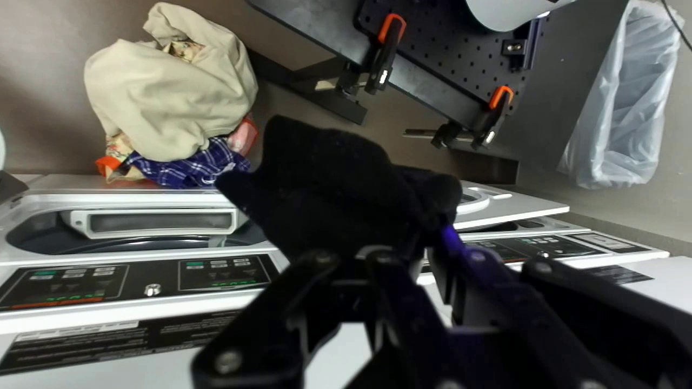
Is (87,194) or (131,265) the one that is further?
(87,194)

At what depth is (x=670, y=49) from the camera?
1.100 meters

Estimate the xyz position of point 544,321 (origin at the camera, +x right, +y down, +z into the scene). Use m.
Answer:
(0.044, 0.029, 0.091)

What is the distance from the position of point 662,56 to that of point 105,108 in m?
1.551

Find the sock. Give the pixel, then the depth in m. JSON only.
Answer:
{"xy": [330, 183], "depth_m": 0.176}

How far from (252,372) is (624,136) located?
1401 millimetres

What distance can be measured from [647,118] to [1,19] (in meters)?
1.819

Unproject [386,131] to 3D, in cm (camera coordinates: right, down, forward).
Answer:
(15.1, -26.5, 162.7)

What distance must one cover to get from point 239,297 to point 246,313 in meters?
0.423

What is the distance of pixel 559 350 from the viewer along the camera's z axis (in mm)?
79

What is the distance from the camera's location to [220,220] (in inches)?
43.88

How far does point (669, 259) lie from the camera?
32.81 inches

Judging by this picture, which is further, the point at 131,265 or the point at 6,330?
the point at 131,265

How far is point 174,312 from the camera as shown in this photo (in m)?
0.453

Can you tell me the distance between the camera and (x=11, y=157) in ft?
3.816

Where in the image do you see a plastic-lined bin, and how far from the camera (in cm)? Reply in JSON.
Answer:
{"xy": [627, 102], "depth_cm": 120.8}

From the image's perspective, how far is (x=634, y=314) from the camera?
9.9 cm

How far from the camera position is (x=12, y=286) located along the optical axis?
48.2 cm

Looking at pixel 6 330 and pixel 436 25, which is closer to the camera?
pixel 6 330
